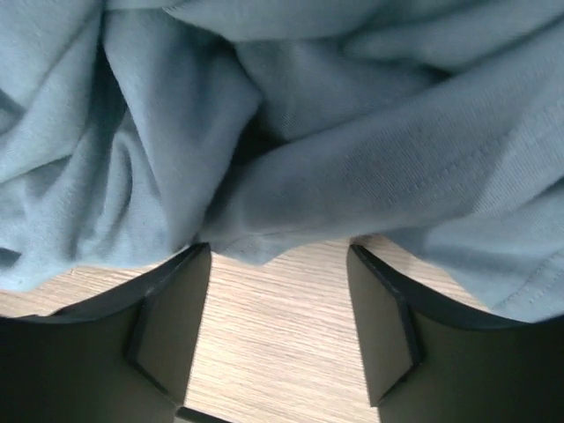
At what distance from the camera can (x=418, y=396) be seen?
7.4 cm

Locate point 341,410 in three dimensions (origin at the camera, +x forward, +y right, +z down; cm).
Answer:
(21.2, 3.6, 12.3)

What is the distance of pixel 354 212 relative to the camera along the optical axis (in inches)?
4.18

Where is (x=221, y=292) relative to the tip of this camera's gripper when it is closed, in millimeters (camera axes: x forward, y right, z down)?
(41, -31, 27)

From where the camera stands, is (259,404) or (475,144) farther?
(259,404)

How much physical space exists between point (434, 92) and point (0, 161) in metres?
0.145

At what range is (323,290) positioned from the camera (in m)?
0.168

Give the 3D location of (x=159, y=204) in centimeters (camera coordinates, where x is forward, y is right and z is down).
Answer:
(12.7, -4.6, -0.3)

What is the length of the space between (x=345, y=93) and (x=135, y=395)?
9.5cm

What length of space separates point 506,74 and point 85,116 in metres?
0.126

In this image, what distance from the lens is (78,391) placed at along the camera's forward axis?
60 mm

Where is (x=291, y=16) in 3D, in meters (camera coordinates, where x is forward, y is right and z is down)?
(0.088, 0.002, -0.050)

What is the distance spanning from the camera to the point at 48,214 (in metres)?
0.127

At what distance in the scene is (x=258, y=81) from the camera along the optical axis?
106mm

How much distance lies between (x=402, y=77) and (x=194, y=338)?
111 millimetres

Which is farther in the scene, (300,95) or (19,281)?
(19,281)

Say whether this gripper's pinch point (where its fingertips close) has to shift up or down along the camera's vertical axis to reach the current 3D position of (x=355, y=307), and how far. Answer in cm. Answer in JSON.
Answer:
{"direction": "down", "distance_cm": 2.0}

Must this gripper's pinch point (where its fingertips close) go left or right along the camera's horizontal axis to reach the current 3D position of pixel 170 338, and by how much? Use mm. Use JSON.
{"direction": "left", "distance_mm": 30}

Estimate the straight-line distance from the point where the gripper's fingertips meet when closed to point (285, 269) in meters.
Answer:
0.022

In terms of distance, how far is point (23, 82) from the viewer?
101mm

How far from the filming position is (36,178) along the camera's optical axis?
12.9 centimetres

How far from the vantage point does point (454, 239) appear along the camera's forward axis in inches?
5.03

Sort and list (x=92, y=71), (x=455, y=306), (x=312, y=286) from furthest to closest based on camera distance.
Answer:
(x=312, y=286) → (x=92, y=71) → (x=455, y=306)

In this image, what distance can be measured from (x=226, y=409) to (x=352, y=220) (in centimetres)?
21.1

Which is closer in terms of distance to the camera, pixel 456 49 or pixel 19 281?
pixel 456 49

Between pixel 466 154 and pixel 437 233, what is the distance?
0.140 feet

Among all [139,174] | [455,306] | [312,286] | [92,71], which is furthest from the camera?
[312,286]
